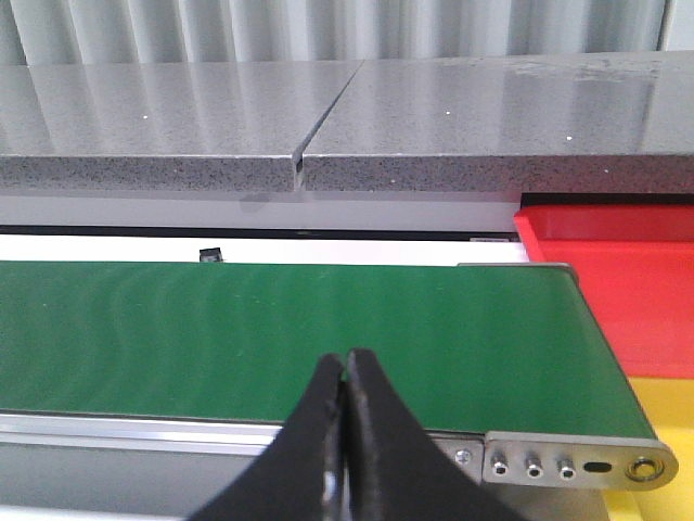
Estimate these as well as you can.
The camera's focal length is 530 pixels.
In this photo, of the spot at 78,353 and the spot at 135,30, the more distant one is the spot at 135,30.
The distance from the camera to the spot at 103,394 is 27.5cm.
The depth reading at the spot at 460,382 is 27.0cm.
